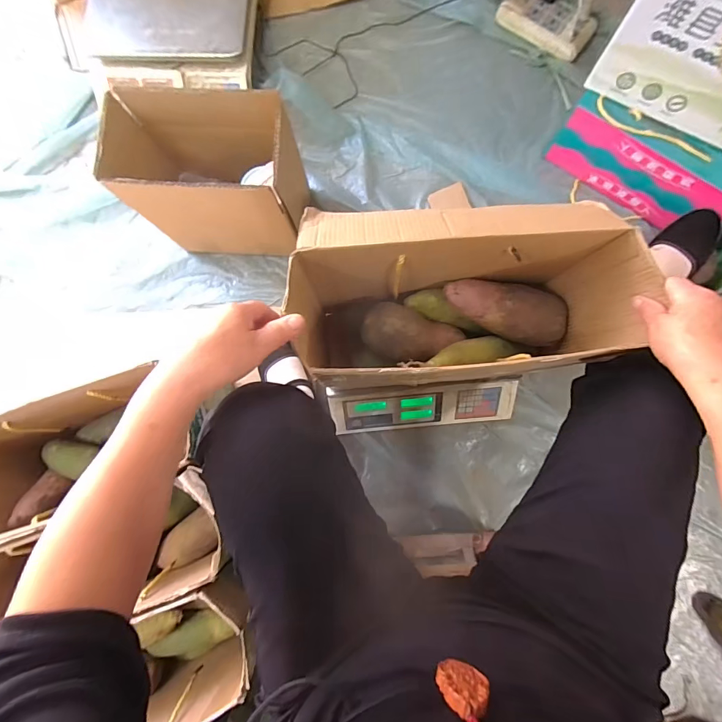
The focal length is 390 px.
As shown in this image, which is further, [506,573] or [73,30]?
[73,30]

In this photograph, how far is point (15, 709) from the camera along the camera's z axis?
203mm

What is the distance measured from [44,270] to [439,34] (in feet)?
3.306

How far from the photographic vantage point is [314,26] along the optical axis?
33.97 inches

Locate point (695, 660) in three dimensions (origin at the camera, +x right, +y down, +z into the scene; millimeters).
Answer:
(590, 528, 682)

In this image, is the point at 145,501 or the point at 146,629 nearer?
the point at 145,501

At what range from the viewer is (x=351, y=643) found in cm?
36.2

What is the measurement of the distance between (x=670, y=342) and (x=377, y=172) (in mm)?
644

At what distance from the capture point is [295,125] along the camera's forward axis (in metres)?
0.793

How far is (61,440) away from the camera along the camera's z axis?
25.86 inches

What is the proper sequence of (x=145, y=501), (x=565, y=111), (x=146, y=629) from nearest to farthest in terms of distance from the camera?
(x=145, y=501)
(x=146, y=629)
(x=565, y=111)

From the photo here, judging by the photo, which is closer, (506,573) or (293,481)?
(293,481)

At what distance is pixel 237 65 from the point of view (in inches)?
30.47

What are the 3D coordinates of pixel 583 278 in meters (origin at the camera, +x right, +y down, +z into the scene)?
(0.293, -0.108, 0.509)

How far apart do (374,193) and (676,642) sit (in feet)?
3.358

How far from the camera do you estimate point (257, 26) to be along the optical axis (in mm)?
834

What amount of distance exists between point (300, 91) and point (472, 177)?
391 millimetres

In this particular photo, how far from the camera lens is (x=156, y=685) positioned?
24.29 inches

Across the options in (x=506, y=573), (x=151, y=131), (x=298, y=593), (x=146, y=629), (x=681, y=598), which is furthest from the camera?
(x=681, y=598)

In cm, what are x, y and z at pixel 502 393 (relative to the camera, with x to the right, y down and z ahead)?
(25.4, 5.9, 69.3)

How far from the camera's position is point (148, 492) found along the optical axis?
28.3cm

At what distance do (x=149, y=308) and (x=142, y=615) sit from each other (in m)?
0.576

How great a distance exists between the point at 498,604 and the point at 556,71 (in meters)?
1.002
